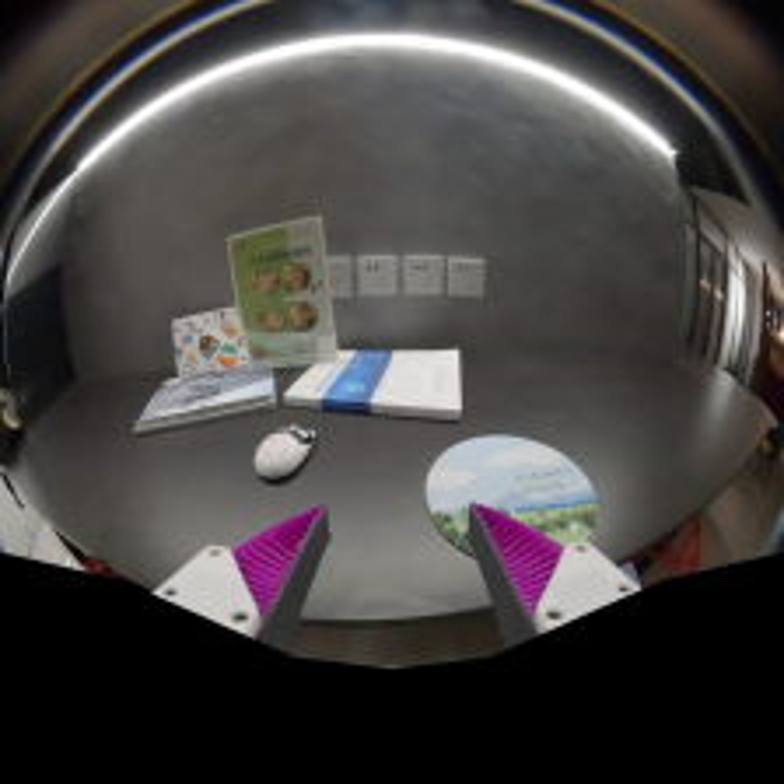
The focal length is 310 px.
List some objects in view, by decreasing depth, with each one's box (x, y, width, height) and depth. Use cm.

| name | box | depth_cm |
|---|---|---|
| white wall socket | [448, 256, 38, 42] | 67.1 |
| white wall socket | [402, 256, 42, 38] | 66.1 |
| white wall socket | [357, 256, 42, 42] | 65.5 |
| white wall socket | [326, 256, 28, 42] | 64.0 |
| white patterned card | [172, 308, 76, 70] | 63.8 |
| green menu sign | [228, 217, 108, 151] | 57.0 |
| white box with blue band | [284, 350, 178, 70] | 54.5 |
| gray book | [133, 368, 143, 66] | 51.1 |
| white computer mouse | [256, 424, 59, 56] | 34.8 |
| round landscape mouse pad | [427, 434, 171, 122] | 33.5 |

